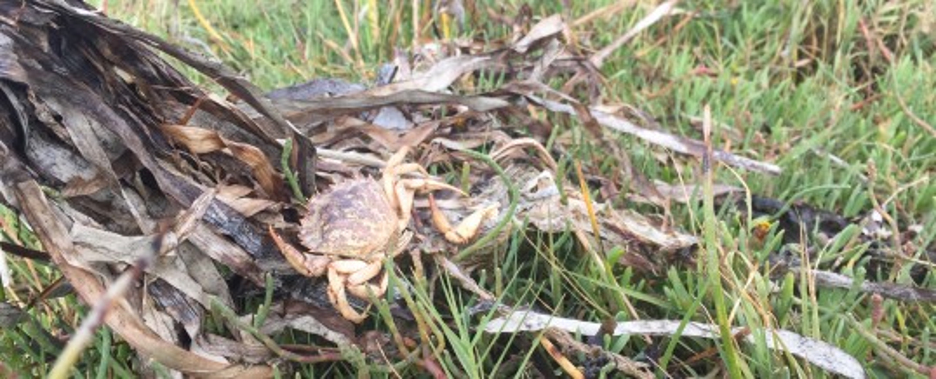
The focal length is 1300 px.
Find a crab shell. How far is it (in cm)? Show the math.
Position in the image: (350, 221)
Endpoints: (300, 232), (395, 211)
Size in pixels = sqrt((395 - 300)**2 + (232 - 211)**2) = 97 px
Real size ~ 5.4 cm
Distance = focal length * real size / size in pixels = 1300 * 5.4 / 97 = 72.4 cm
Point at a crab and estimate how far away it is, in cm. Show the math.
Position in the image: (364, 232)
Endpoints: (300, 272), (444, 183)
Size in pixels = sqrt((444 - 300)**2 + (272 - 183)**2) = 169 px
Real size ~ 9.2 cm
Distance = focal length * real size / size in pixels = 1300 * 9.2 / 169 = 70.8 cm
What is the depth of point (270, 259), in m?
0.683
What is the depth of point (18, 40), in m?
0.617
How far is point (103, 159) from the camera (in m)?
0.634
